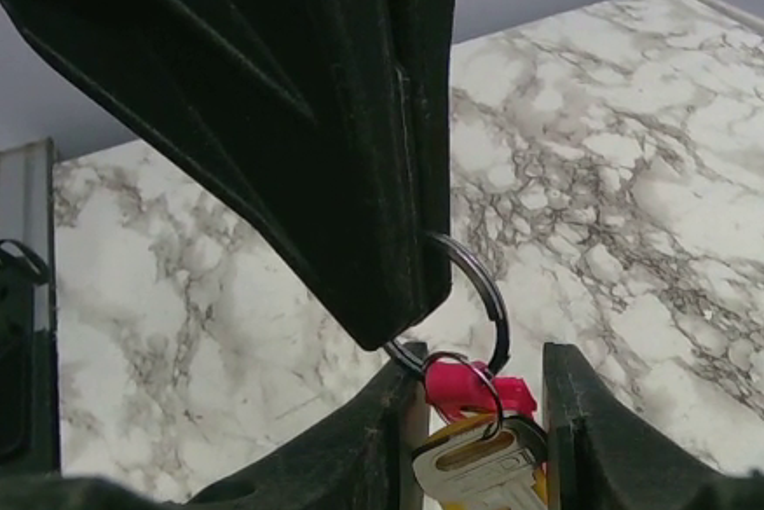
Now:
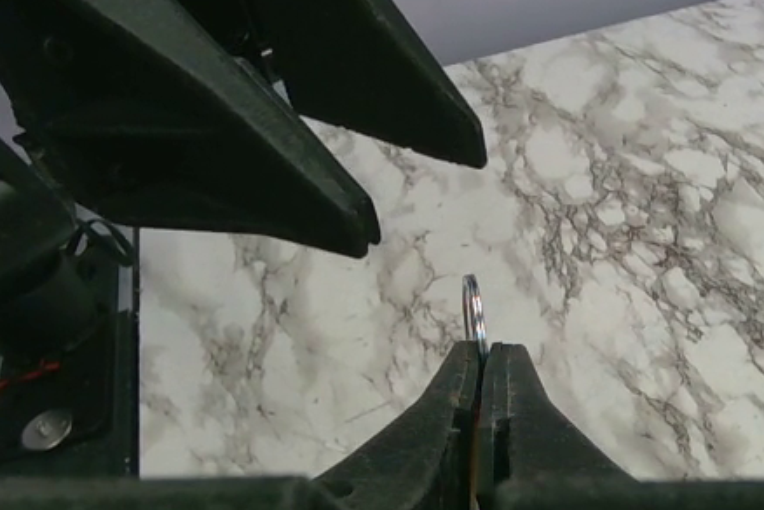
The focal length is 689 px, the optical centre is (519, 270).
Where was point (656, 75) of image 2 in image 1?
[573, 67]
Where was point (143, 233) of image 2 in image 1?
[59, 250]
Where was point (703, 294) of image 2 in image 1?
[626, 267]
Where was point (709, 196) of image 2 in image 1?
[628, 175]
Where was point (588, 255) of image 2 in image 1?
[513, 240]
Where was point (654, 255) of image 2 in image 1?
[578, 235]
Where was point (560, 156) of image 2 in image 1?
[482, 148]
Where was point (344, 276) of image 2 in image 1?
[270, 278]
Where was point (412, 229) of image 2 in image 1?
hidden
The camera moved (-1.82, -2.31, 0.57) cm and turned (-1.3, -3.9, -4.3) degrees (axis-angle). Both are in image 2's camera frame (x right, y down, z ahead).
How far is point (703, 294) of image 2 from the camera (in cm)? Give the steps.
Match in image 1: (626, 267)
Lens distortion: small
With the camera's turn undone = (626, 267) rotated by (1.3, 3.9, 4.3) degrees = (675, 261)
Disparity in y = 261 - 294 = -33 px
Pixels from centre = 261 - 270 = -9 px
Depth = (focal length * move down - pixels from centre * move ahead) / disparity = (689 * (-2.31) - (-9) * 0.57) / (-33) = (-1591.59 - (-5.13)) / (-33) = -1586.46 / (-33) = 48.1 cm
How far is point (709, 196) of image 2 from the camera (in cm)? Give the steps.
Match in image 1: (628, 175)
Lens distortion: small
With the camera's turn undone = (628, 175) rotated by (1.3, 3.9, 4.3) degrees = (685, 168)
Disparity in y = 168 - 196 = -28 px
Pixels from centre = 168 - 270 = -102 px
Depth = (focal length * move down - pixels from centre * move ahead) / disparity = (689 * (-2.31) - (-102) * 0.57) / (-28) = (-1591.59 - (-58.14)) / (-28) = -1533.45 / (-28) = 54.8 cm
